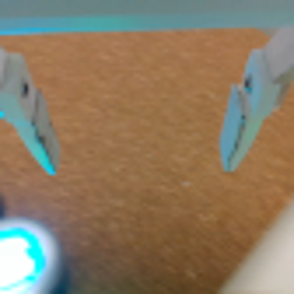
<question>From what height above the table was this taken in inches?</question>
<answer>11.0</answer>
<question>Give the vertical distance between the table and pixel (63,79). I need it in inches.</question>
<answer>0.0</answer>
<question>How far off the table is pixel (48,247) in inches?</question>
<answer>1.7</answer>
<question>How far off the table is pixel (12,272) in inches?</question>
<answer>1.7</answer>
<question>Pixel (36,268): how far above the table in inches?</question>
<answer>1.7</answer>
